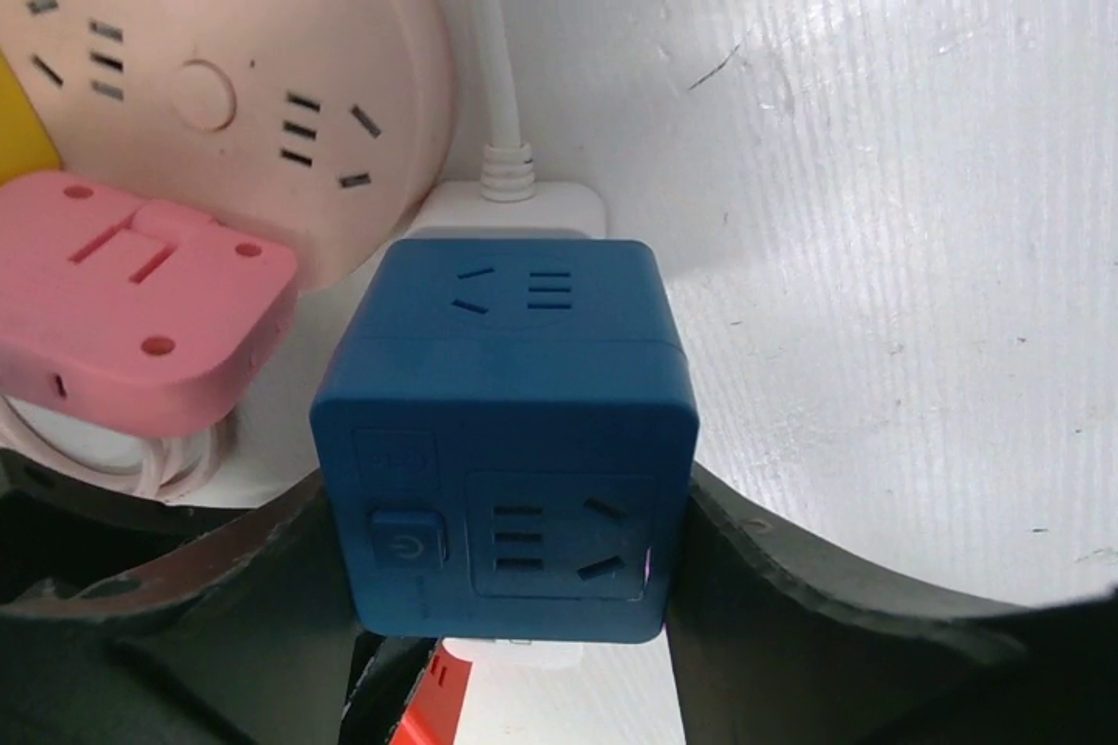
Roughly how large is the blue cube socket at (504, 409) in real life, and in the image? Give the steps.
Real span ≈ 7.7 cm
Edges: (498, 637), (509, 239)
Span in pixels = √((509 − 498)² + (637 − 239)²) = 398 px
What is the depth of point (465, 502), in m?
0.106
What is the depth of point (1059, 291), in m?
0.171
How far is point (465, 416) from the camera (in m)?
0.097
